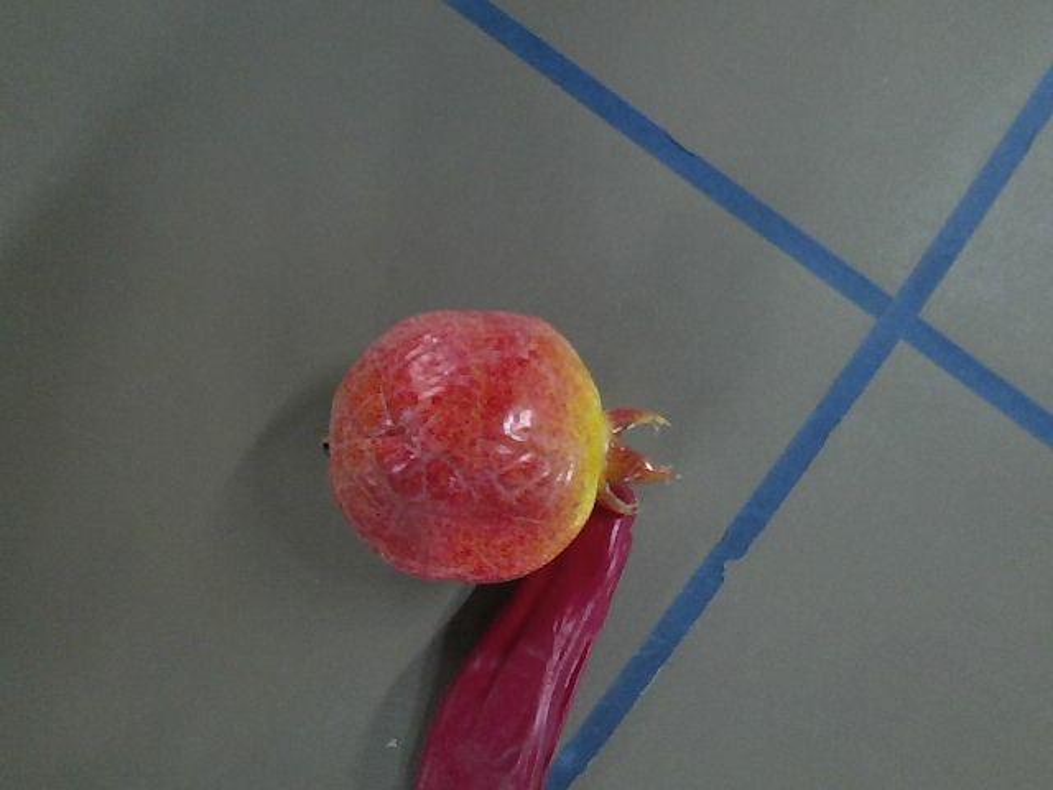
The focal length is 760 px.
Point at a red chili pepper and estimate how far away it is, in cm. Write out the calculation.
Position in the image: (505, 706)
Opposite edges: (486, 637), (582, 672)
Size in the image = √((582 - 486)² + (672 - 637)²) = 102 px
Real size ≈ 3.2 cm
Distance from the camera = focal length × real size / size in the image = 760 × 3.2 / 102 = 23.8 cm
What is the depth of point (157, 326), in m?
0.25
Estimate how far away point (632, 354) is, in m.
0.26
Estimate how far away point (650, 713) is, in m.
0.25
